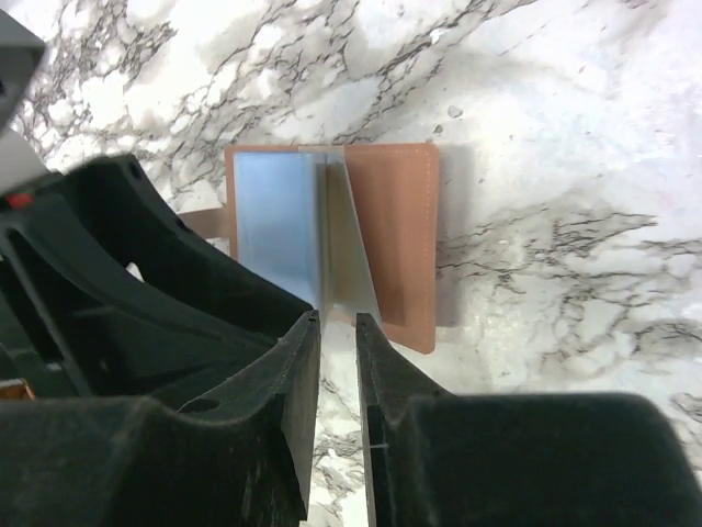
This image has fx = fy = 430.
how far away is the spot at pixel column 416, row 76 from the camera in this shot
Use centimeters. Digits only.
21.7

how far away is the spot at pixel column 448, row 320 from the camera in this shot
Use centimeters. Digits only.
23.5

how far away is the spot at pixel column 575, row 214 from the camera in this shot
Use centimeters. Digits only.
19.4

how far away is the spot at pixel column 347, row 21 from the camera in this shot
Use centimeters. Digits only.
22.9

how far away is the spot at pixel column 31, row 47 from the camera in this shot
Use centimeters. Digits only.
14.7

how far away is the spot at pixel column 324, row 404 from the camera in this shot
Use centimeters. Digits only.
29.1

